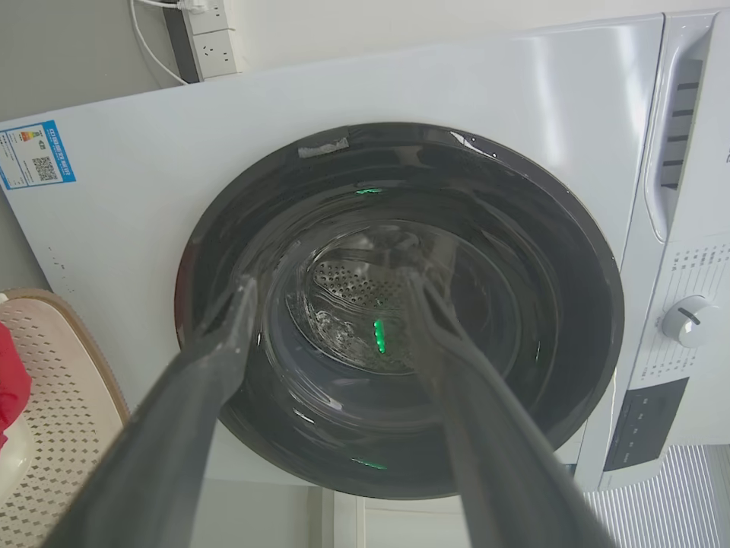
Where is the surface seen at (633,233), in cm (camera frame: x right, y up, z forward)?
(28.7, 4.4, 41.2)

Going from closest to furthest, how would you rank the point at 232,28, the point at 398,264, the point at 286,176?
the point at 286,176 < the point at 398,264 < the point at 232,28

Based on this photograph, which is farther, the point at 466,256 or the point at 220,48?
the point at 220,48

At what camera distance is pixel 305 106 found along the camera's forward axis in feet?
1.149

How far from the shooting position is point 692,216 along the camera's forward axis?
41.0cm

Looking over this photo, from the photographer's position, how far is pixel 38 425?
44.2 centimetres

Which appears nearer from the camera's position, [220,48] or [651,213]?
[651,213]

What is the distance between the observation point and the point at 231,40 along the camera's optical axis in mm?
880

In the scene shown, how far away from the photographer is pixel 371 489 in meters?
0.513

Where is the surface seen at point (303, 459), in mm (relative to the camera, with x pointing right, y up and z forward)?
(-84, -252, 508)

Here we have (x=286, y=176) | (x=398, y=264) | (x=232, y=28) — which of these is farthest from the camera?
(x=232, y=28)

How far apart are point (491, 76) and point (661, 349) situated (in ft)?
1.351

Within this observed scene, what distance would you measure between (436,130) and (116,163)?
34.7 centimetres

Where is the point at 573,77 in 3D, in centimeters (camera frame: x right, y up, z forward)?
(18.5, 17.4, 33.2)

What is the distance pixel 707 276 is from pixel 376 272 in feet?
1.263

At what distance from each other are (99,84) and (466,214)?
2.266 feet

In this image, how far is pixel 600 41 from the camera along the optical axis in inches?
12.60

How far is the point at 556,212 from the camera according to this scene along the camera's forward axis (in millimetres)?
356

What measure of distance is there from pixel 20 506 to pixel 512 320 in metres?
0.641

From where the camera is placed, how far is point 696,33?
1.057 ft

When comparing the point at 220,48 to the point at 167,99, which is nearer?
the point at 167,99

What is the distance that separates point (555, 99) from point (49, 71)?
2.268ft

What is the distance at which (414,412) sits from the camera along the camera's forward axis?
1.773 ft
